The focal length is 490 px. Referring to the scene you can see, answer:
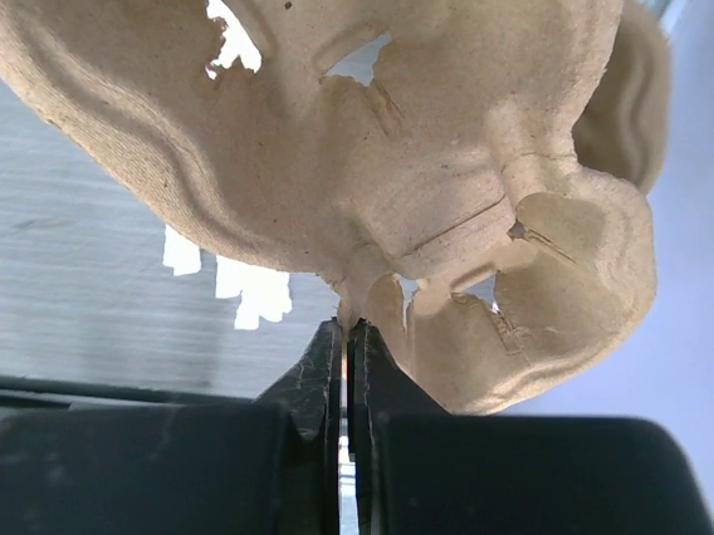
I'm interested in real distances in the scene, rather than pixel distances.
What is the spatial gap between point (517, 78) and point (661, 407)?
0.658ft

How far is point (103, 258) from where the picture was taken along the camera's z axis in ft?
1.007

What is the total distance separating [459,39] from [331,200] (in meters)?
0.050

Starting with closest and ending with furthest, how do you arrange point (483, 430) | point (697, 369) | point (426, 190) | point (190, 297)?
point (483, 430) → point (426, 190) → point (697, 369) → point (190, 297)

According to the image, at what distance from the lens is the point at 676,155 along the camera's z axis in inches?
9.42

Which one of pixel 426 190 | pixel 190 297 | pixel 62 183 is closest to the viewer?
pixel 426 190

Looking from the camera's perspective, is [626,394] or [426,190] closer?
[426,190]

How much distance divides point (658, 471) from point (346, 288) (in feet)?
0.345

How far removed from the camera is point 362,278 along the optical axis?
0.135 m

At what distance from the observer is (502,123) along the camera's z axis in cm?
11.8

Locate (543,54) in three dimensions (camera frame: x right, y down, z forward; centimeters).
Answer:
(4.1, -4.7, 10.9)

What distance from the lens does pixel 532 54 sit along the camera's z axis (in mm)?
110

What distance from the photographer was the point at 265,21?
0.118 meters

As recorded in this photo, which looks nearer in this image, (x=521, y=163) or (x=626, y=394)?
(x=521, y=163)

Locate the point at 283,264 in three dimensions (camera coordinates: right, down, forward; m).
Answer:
(-0.019, -0.001, 0.124)

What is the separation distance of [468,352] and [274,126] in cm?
8.9

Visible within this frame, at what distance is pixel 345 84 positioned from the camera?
0.421 feet

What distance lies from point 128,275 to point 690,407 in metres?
0.319

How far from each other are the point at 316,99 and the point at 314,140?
0.41 inches

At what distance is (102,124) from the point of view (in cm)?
9.3

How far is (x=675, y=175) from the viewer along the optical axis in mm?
240

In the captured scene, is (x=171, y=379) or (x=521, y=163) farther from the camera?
(x=171, y=379)

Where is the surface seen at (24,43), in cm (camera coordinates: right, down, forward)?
(-5.7, -3.8, 8.4)
